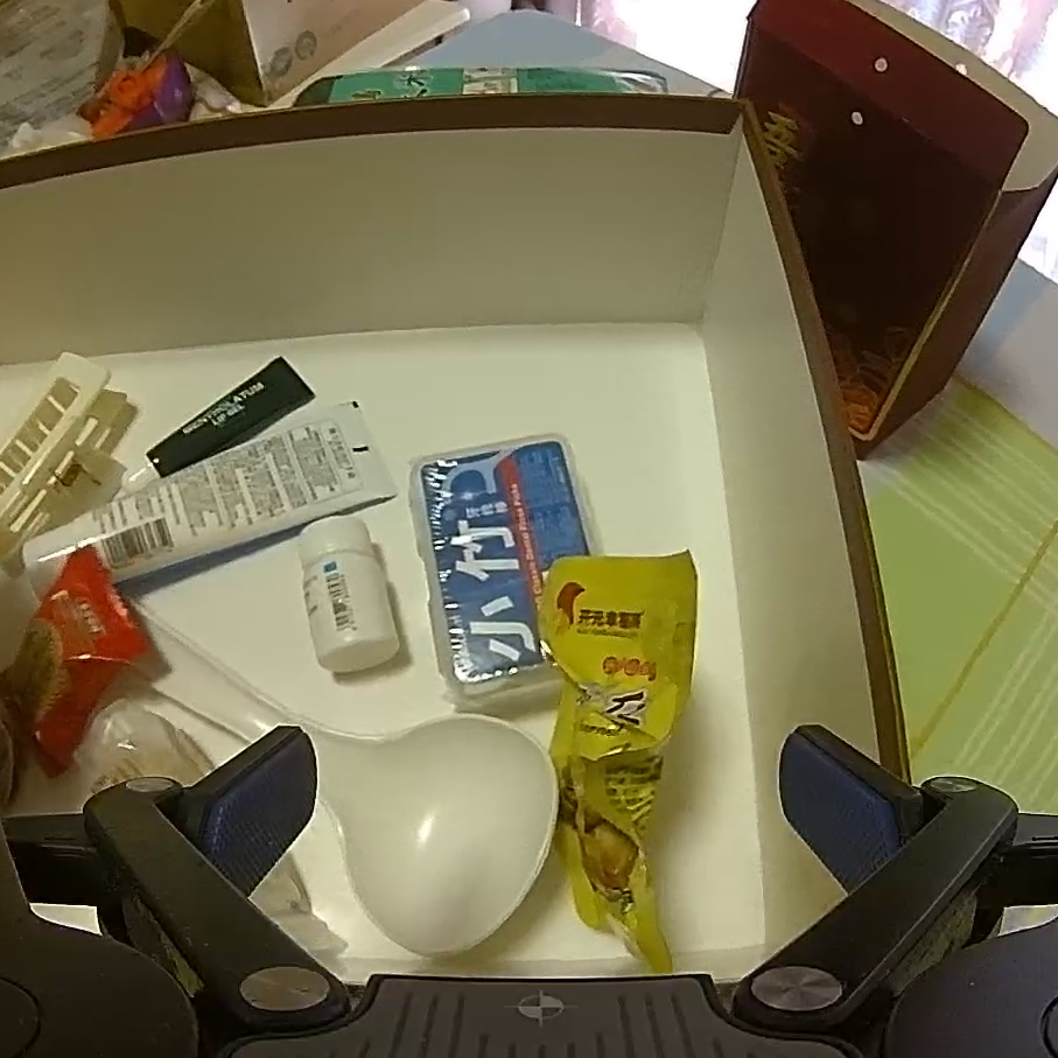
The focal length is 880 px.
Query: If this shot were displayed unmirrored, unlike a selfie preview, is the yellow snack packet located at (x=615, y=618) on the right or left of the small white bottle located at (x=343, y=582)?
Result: Right.
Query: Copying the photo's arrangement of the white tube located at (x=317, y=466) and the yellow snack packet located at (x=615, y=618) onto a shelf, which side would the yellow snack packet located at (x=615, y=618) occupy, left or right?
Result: Right.
